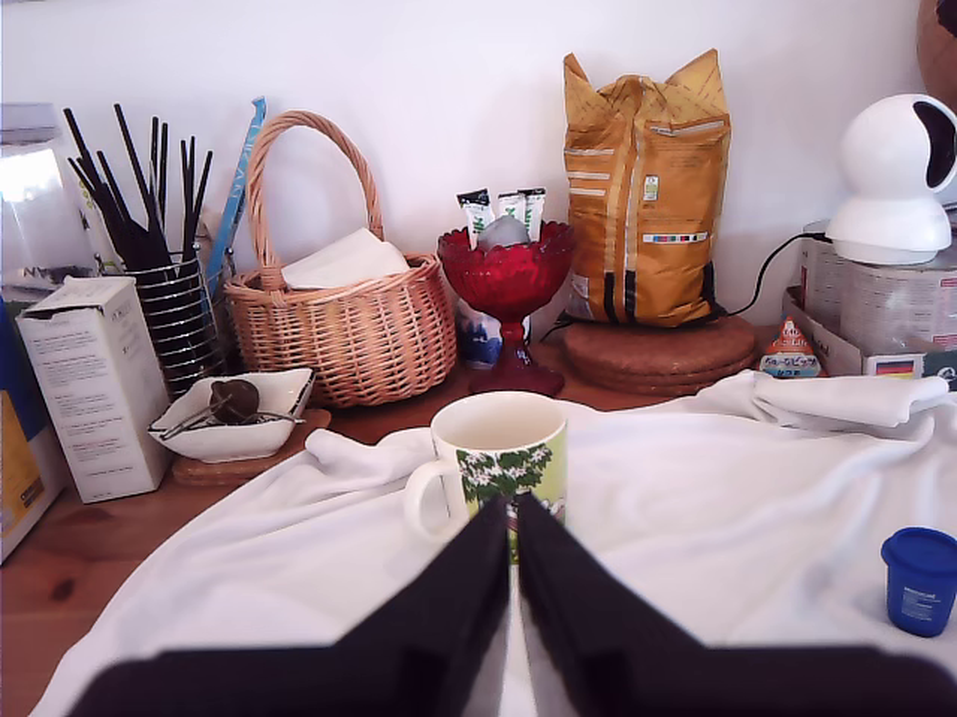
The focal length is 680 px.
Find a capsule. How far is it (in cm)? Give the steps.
Location: (920, 578)
Opposite edges: (918, 528), (918, 635)
Apparent span = 635 − 528 = 107 px
True span ≈ 5.2 cm
Depth = focal length × true span / apparent span = 680 × 5.2 / 107 = 33.0 cm
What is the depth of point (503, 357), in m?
0.69
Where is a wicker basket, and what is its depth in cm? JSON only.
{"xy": [343, 314], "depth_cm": 60.2}
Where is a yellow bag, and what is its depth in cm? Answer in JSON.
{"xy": [646, 187], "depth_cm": 65.4}
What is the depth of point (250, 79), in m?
0.69
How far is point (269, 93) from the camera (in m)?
0.70
